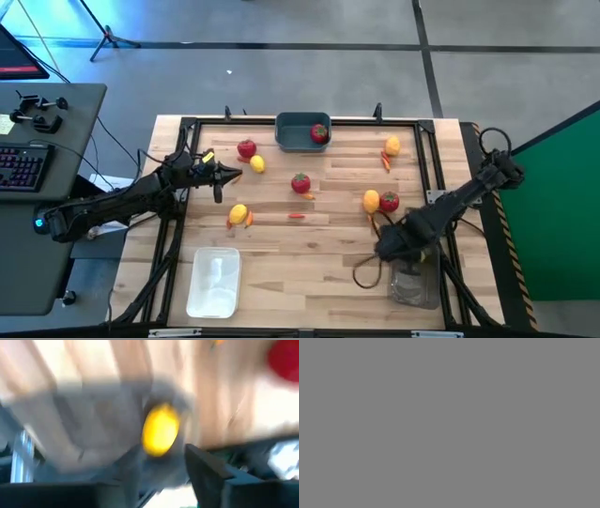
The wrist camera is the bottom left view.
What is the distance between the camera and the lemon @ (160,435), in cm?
18.7 centimeters
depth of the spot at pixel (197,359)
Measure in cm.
19.7 centimeters
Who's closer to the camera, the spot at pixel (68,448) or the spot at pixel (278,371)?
the spot at pixel (278,371)
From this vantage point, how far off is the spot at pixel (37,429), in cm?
24.5 centimeters
